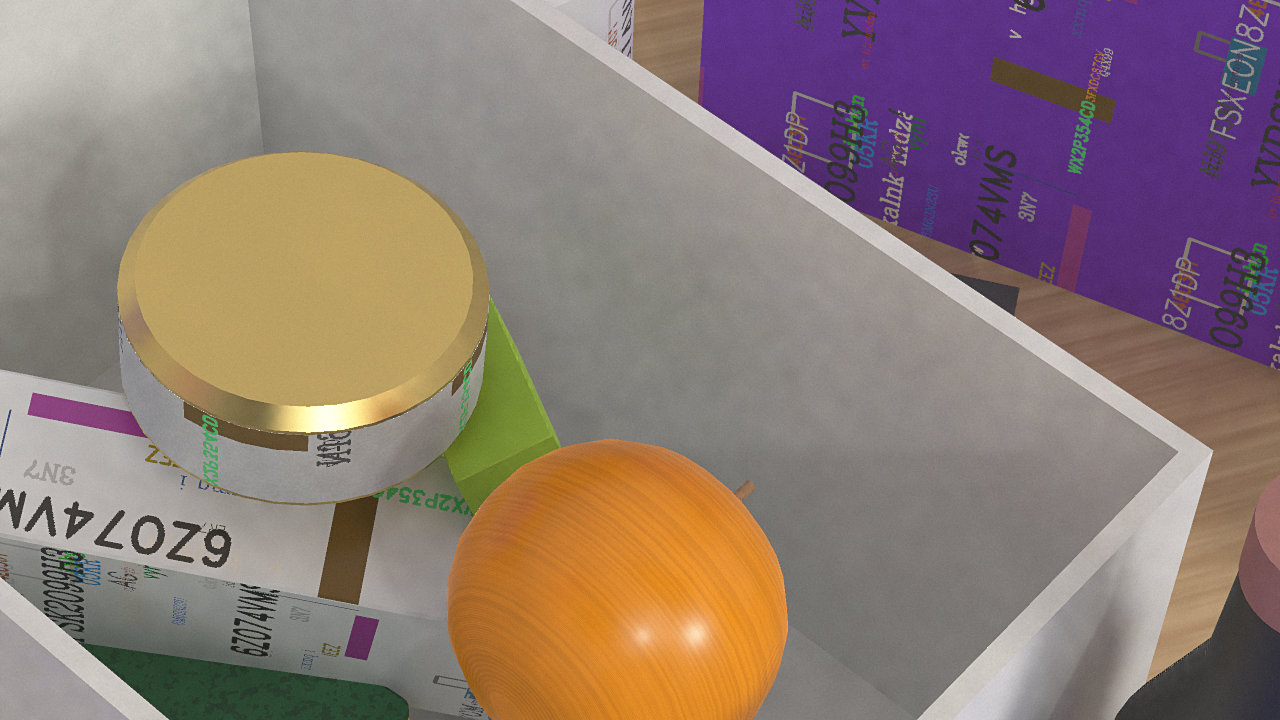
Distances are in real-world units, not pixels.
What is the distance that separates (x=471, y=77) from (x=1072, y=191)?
19.3cm

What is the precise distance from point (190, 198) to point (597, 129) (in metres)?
0.098

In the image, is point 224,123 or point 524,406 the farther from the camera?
point 224,123

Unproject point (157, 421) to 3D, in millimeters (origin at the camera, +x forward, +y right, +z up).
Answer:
(715, -109, -14)

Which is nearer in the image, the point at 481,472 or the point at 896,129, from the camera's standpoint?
the point at 481,472

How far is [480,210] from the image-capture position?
818 mm

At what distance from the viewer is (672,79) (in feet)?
3.153

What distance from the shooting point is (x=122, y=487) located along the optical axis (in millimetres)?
732

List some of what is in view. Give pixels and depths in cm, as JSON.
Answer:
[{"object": "can", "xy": [302, 327], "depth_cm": 71.1}]

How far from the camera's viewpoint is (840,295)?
2.375 feet

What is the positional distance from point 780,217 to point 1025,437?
0.247ft

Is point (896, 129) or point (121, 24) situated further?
point (896, 129)

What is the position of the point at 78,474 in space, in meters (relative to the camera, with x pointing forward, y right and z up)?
(0.732, -0.130, -0.027)

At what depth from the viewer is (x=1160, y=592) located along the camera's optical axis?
0.705 meters

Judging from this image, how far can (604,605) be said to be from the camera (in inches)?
24.57

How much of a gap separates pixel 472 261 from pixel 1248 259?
9.85 inches

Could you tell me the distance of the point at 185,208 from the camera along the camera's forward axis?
730 millimetres

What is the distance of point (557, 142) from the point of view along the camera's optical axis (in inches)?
30.31
